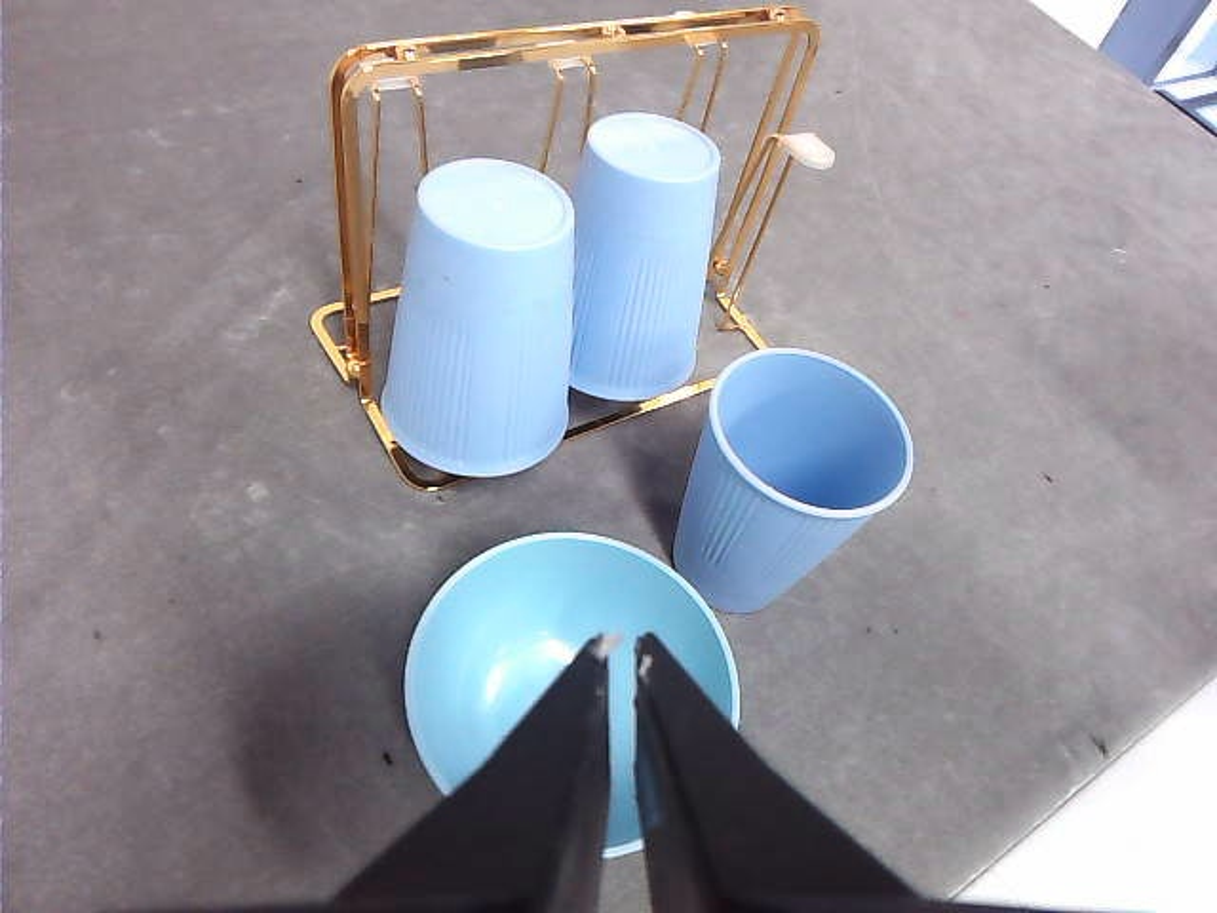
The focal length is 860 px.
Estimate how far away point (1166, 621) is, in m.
0.459
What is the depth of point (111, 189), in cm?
48.3
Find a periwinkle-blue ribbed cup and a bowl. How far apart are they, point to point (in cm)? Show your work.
Periwinkle-blue ribbed cup: pixel (649, 172), depth ≈ 34.5 cm
Bowl: pixel (514, 617), depth ≈ 35.1 cm
Offset in the image plane ≈ 18.7 cm
Depth offset = 35.1 - 34.5 = 0.6 cm
Straight-line distance = sqrt(offset in the image plane^2 + depth offset^2) = sqrt(18.7^2 + 0.6^2) = 18.7 cm
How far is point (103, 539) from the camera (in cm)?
36.2
